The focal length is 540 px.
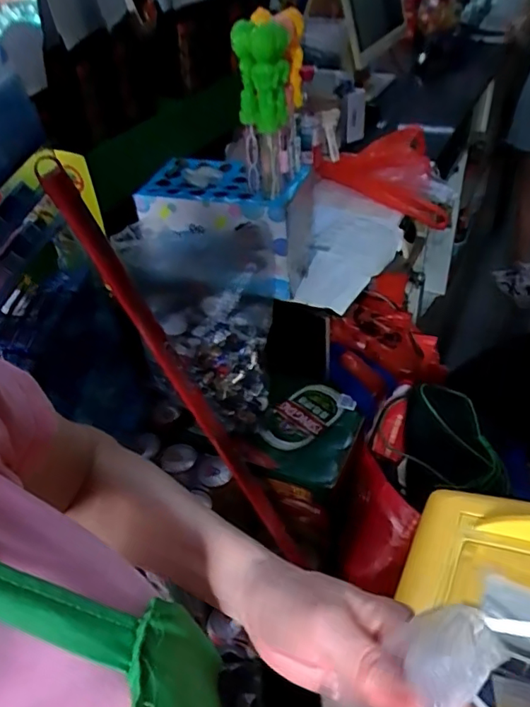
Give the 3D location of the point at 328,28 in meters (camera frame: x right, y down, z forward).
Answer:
(0.137, -0.703, 1.172)

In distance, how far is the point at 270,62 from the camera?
609 millimetres

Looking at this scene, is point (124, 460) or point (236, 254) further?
point (236, 254)

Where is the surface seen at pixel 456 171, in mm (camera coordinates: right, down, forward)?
(592, -562, 1671)

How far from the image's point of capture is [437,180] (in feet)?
3.336

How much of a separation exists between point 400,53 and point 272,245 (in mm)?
1149

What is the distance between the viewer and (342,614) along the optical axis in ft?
0.820

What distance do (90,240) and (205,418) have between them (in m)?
0.234

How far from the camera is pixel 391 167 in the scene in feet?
3.520

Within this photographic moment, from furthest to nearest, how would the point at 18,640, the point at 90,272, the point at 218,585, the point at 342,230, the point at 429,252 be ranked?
1. the point at 429,252
2. the point at 342,230
3. the point at 90,272
4. the point at 218,585
5. the point at 18,640

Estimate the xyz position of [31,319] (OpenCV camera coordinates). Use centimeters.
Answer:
(-28.2, -4.1, 65.3)

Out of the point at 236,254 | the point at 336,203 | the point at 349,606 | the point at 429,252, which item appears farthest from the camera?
the point at 429,252

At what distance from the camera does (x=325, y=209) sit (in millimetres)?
1041

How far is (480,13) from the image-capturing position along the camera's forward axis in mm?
1964

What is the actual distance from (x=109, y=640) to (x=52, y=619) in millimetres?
25

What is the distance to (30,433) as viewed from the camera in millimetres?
291

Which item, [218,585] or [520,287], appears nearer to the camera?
[218,585]

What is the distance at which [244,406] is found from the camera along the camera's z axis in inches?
32.61

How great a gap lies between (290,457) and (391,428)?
0.699 ft

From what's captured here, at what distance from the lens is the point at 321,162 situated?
1.160 metres

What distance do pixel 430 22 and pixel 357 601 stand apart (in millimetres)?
1813

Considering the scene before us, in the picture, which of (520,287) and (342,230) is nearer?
(342,230)

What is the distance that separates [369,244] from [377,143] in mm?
241
